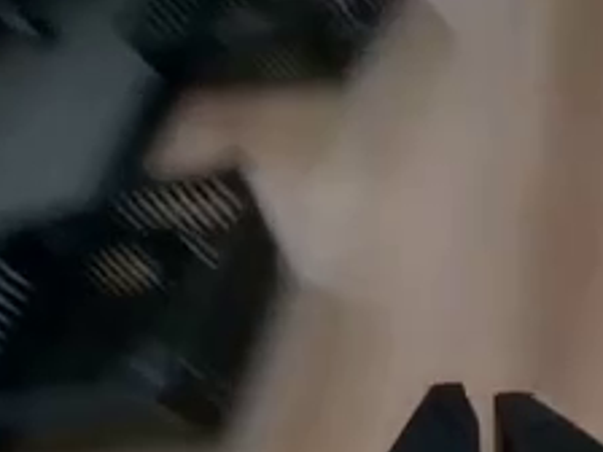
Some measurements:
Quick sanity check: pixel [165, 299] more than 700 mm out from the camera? no
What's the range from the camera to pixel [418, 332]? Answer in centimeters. 31.3
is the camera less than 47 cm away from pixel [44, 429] yes
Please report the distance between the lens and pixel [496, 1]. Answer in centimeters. 43.6
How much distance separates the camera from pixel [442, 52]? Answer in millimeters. 431
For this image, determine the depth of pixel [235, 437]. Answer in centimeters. 33.0
